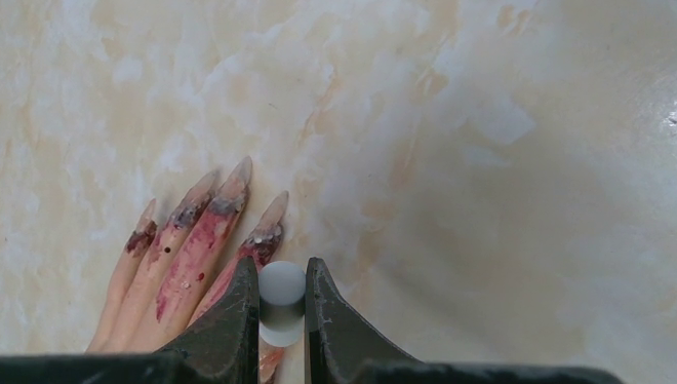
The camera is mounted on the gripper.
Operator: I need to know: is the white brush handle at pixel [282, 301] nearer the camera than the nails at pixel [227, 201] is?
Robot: Yes.
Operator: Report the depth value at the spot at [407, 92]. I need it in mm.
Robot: The spot at [407, 92] sits about 153 mm away.
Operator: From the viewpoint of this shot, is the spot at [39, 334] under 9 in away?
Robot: No.
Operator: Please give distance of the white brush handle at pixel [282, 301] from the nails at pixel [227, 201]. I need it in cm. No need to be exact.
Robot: Roughly 7 cm in a straight line.
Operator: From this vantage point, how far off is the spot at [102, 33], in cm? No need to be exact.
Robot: Looks like 24 cm.
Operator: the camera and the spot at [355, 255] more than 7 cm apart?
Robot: Yes.
